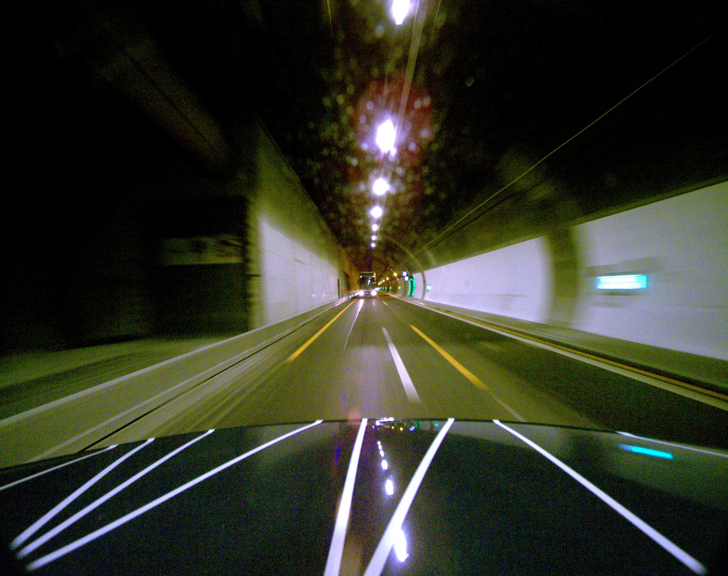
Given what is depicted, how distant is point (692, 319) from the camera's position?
482 centimetres

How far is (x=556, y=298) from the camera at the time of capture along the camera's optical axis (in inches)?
329

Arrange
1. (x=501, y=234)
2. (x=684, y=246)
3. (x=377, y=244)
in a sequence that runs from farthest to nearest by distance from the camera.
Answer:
(x=377, y=244) > (x=501, y=234) > (x=684, y=246)

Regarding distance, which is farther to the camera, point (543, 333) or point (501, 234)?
point (501, 234)

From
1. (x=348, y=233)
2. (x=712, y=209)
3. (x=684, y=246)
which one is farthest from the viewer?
(x=348, y=233)

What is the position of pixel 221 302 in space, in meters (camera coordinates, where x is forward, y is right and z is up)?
(9.33, -5.26, -0.43)

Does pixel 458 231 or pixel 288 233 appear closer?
pixel 288 233

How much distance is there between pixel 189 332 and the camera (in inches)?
368

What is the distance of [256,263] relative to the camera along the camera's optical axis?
9.01 meters

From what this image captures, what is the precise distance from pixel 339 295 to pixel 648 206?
92.0 feet

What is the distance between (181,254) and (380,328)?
7982 mm

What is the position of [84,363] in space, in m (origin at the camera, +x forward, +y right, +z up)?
(6.49, -7.12, -1.84)

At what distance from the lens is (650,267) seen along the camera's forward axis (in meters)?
5.55

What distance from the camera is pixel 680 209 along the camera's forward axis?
4.83 meters

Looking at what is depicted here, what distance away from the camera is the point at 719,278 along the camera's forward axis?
4.48 meters

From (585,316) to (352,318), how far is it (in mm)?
9681

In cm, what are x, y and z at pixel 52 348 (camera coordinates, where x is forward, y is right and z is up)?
(814, -997, -182)

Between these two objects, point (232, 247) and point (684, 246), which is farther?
point (232, 247)

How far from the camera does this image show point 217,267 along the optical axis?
30.6ft

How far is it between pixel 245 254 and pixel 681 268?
37.5 feet

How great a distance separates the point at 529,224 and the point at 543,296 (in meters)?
2.54

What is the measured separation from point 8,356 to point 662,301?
641 inches

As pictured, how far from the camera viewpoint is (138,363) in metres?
6.28
